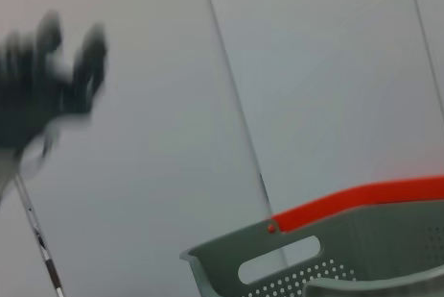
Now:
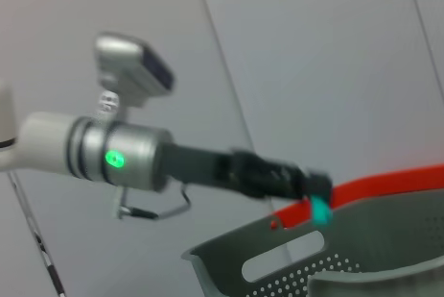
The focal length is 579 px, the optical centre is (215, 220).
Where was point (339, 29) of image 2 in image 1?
[344, 38]
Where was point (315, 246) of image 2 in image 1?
[311, 251]
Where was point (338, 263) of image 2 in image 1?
[333, 269]
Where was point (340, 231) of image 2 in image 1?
[337, 237]
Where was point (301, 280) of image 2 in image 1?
[296, 283]
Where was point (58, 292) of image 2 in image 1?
[55, 286]
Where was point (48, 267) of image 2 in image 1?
[46, 262]
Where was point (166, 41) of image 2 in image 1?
[172, 42]
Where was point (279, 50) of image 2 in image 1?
[283, 56]
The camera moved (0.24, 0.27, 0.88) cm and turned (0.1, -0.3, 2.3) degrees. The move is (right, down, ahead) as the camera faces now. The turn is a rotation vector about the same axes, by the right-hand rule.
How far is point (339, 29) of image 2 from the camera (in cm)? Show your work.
Same point in image 1: (344, 38)
Lens distortion: small
With the camera's turn undone = (344, 38) rotated by (-0.1, 0.3, -2.3) degrees = (340, 34)
Parallax in y = 34 - 29 = 5 px, too small to triangulate
Depth by eye ≈ 68.2 cm
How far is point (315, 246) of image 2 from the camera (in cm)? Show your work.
Same point in image 1: (311, 251)
Lens distortion: small
With the camera's turn undone = (311, 251) rotated by (-0.1, 0.3, -2.3) degrees = (315, 248)
Parallax in y = 248 - 246 = 2 px, too small to triangulate
Depth by eye ≈ 91.7 cm
